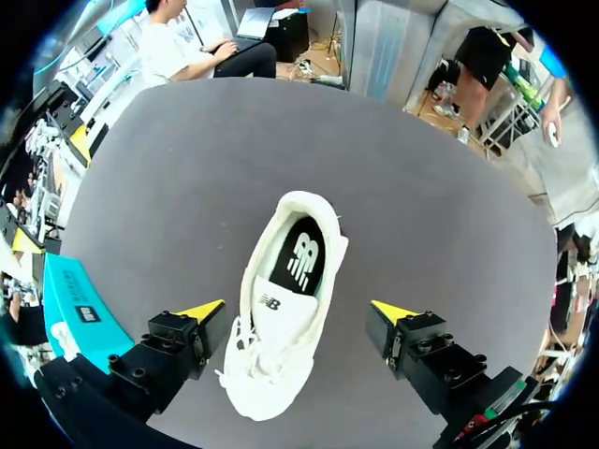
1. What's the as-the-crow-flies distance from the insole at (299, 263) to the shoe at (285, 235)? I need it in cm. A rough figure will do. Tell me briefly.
Roughly 4 centimetres in a straight line.
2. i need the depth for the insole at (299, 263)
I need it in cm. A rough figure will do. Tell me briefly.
22 centimetres, roughly.
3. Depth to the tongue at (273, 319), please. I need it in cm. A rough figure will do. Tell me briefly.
I'd estimate 16 centimetres.
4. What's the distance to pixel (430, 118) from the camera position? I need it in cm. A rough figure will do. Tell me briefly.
The camera is 119 centimetres from pixel (430, 118).
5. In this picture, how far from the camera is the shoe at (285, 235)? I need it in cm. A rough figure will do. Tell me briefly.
Roughly 21 centimetres from the viewpoint.
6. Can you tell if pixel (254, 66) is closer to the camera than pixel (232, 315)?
Nope.
